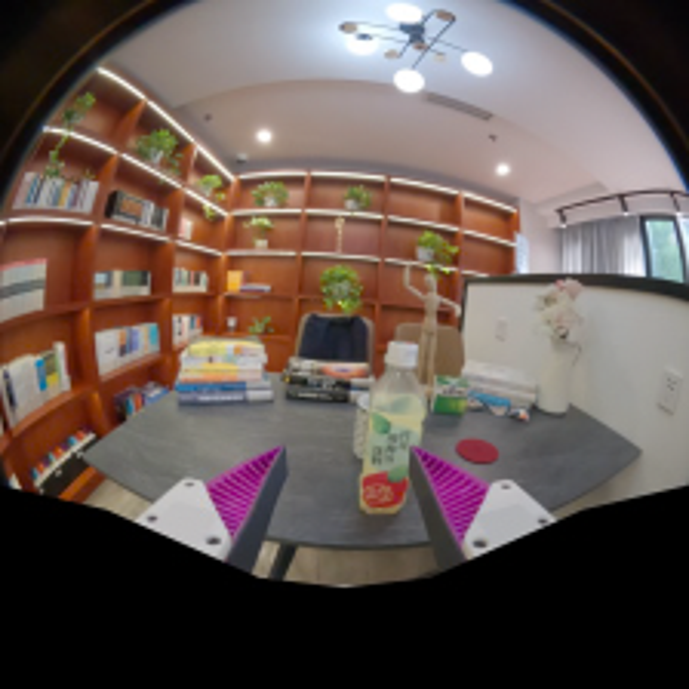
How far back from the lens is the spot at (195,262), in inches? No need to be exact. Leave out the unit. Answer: 92
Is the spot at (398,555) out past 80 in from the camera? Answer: No
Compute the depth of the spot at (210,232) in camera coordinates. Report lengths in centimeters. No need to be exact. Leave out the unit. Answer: 251
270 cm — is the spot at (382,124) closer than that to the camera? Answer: Yes
